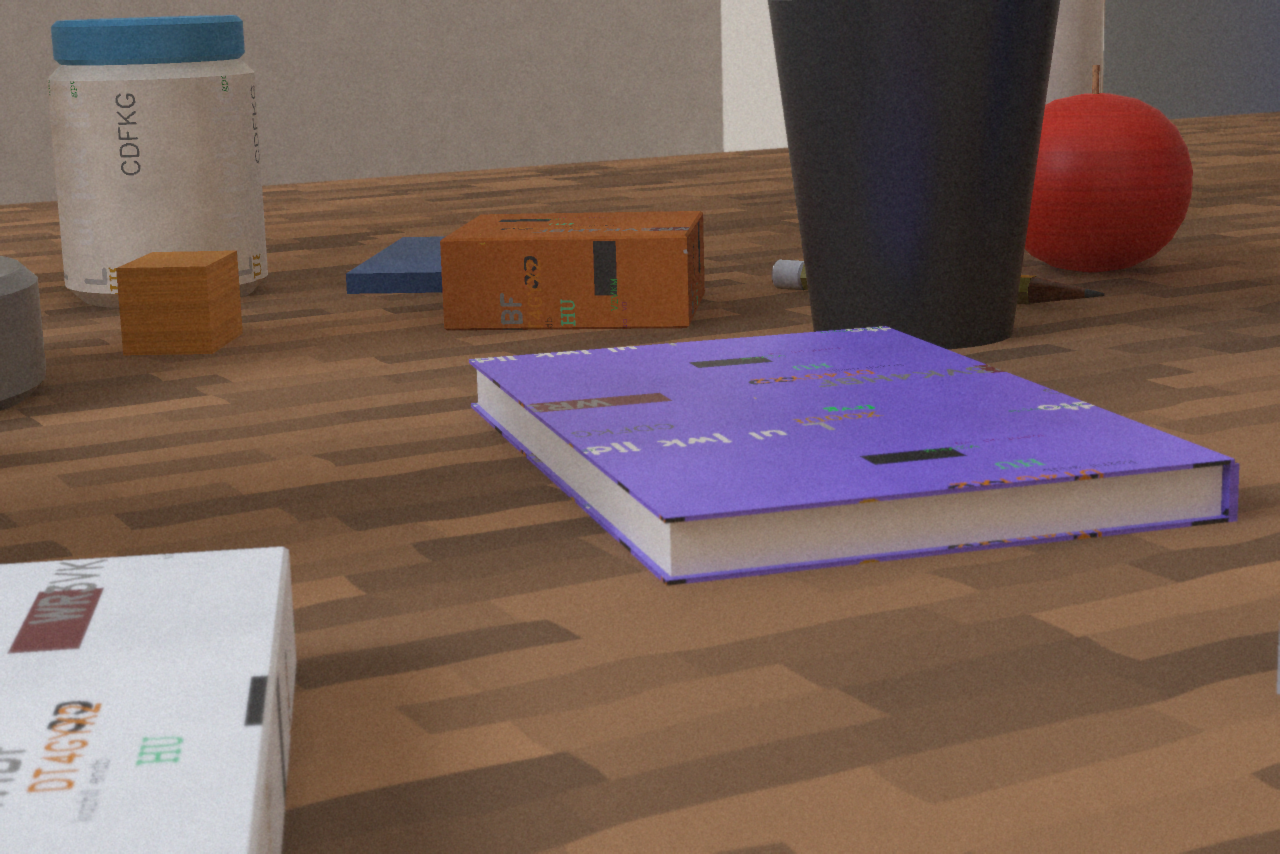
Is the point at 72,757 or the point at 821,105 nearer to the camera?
the point at 72,757

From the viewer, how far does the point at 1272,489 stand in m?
0.423

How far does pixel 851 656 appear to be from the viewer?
0.327 meters

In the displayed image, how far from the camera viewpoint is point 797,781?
0.908ft

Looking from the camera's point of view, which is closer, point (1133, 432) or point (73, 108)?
point (1133, 432)

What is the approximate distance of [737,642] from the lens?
1.100 feet

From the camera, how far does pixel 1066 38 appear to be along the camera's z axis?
0.858 meters

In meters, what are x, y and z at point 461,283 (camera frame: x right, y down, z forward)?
(-0.056, -0.045, 0.642)

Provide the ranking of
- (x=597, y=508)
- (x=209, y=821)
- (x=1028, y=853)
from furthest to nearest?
(x=597, y=508) → (x=1028, y=853) → (x=209, y=821)

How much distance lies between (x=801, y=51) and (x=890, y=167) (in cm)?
4.2

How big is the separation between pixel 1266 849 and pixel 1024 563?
0.417 ft

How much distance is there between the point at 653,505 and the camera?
374 millimetres

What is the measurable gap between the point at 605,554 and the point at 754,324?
0.263 meters

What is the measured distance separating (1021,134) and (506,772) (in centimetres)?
34.9

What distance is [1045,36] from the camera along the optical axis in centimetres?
57.8

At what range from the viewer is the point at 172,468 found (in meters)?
0.470

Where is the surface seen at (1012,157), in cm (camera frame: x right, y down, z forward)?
(10.6, -7.7, 58.0)
